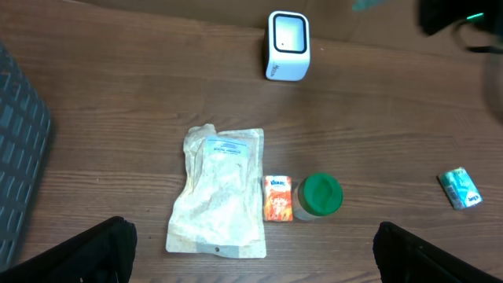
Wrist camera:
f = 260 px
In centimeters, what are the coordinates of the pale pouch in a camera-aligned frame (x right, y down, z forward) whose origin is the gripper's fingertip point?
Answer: (-5.7, 10.0, 30.7)
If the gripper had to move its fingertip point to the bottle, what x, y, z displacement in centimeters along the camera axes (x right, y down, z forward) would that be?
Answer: (10.0, 4.8, 29.7)
